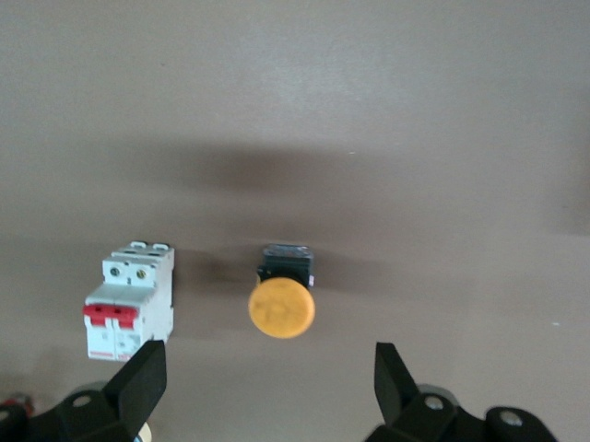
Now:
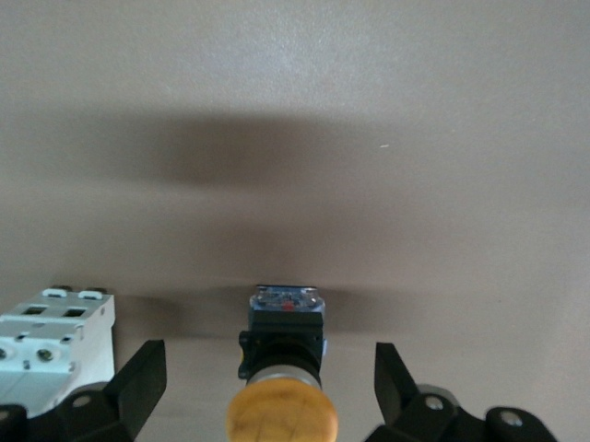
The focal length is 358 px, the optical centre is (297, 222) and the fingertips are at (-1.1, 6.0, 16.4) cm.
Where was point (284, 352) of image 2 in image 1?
[284, 273]
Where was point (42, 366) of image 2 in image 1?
[138, 282]
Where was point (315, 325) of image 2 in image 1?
[305, 265]
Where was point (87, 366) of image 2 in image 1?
[160, 289]
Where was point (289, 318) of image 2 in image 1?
[289, 260]
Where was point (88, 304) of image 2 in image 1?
[160, 251]
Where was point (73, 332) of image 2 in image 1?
[156, 263]
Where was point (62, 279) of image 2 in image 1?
[142, 237]
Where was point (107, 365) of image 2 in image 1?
[168, 294]
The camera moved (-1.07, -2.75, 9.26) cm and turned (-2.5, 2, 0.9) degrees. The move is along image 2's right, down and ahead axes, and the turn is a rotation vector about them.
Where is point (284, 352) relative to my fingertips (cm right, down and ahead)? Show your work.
Match in image 1: (284, 273)
Lens distortion: small
Corrected for the turn = (284, 273) rotated by (2.5, -2, -0.9) degrees = (272, 258)
Disparity in y = 258 - 352 = -94 px
Pixels from centre = 258 - 222 = 36 px
Depth = (focal length * move down - pixels from centre * move ahead) / disparity = (358 * (-2.75) - 36 * 9.26) / (-94) = (-984.5 - 333.36) / (-94) = -1317.86 / (-94) = 14.0 cm
Right of the camera = (x - centre x) * depth / focal length = (284 - 297) * 14.0 / 358 = -0.5 cm
Down from the camera = (y - centre y) * depth / focal length = (352 - 222) * 14.0 / 358 = 5.1 cm
From the fingertips = (right, down, depth) - fingertips = (-0.5, 5.1, 14.0) - (-1.1, 6.0, 16.4) = (0.6, -0.9, -2.4) cm
Between the fingers? maybe
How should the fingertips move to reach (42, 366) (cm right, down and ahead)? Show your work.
Match in image 1: (138, 282)
Lens distortion: small
Corrected for the turn = (138, 282) rotated by (2.5, -2, -0.9) degrees = (125, 269)
Disparity in y = 269 - 366 = -97 px
Pixels from centre = 269 - 222 = 47 px
Depth = (focal length * move down - pixels from centre * move ahead) / disparity = (358 * (-2.75) - 47 * 9.26) / (-97) = (-984.5 - 435.22) / (-97) = -1419.72 / (-97) = 14.6 cm
Right of the camera ~ -10.5 cm
Down from the camera ~ 6.0 cm
From the fingertips = (right, down, depth) - fingertips = (-10.5, 6.0, 14.6) - (-1.1, 6.0, 16.4) = (-9.4, 0.0, -1.8) cm
Between the fingers? no
